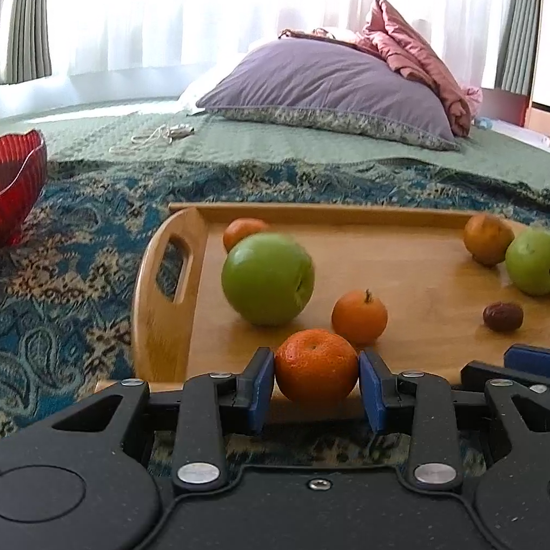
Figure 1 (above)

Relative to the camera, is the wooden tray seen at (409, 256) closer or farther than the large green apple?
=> Farther
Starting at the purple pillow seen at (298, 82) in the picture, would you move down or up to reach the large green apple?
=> Down
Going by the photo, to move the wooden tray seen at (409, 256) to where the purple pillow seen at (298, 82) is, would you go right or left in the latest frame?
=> Left
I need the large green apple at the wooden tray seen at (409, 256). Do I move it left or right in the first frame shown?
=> Right
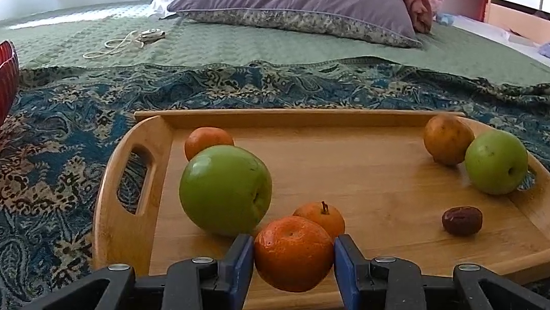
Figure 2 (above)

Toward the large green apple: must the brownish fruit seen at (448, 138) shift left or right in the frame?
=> Left
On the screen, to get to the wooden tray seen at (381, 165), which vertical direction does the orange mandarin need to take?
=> Up
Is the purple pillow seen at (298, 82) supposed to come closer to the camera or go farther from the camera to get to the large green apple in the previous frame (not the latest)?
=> Closer
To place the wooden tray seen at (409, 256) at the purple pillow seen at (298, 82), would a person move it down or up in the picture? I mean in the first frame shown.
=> Up
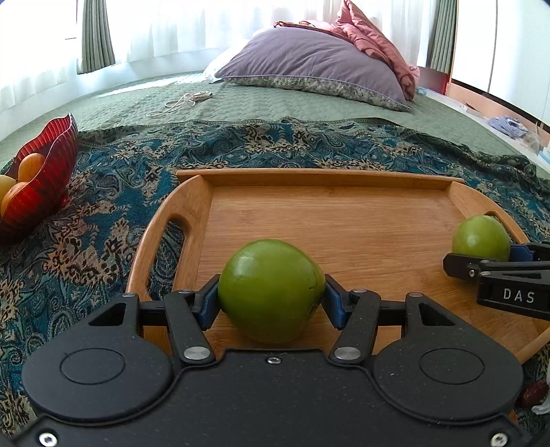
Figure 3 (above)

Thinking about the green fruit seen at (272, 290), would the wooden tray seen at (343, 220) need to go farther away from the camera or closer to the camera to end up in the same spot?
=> Closer
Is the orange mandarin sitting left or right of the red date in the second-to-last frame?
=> Left
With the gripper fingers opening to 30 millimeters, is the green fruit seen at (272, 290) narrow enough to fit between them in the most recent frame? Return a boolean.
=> False
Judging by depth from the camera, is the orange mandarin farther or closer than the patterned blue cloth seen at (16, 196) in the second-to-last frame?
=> Closer
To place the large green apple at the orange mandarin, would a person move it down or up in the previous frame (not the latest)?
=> Down
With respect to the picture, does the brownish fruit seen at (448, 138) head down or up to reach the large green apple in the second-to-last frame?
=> Down
